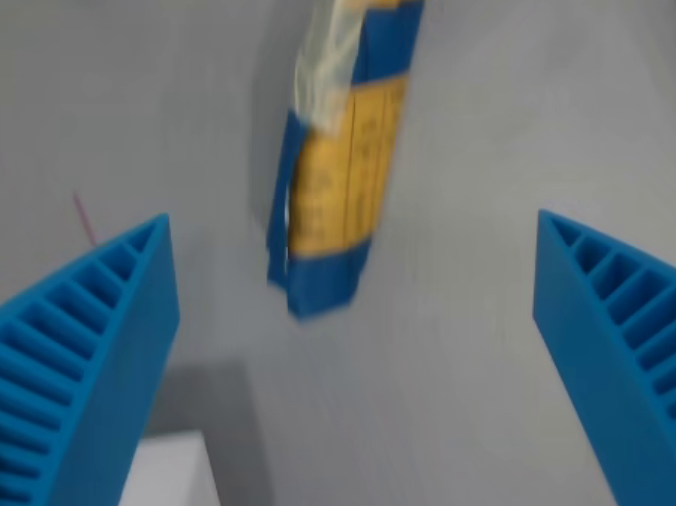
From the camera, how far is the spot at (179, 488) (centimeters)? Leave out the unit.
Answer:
30.5
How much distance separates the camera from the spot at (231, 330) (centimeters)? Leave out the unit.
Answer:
31.6
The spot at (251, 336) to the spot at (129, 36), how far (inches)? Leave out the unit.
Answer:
4.3
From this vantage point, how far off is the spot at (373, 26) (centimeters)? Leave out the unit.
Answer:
25.0
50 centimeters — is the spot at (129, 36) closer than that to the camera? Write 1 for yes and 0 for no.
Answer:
1
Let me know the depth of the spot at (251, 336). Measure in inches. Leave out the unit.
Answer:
12.5
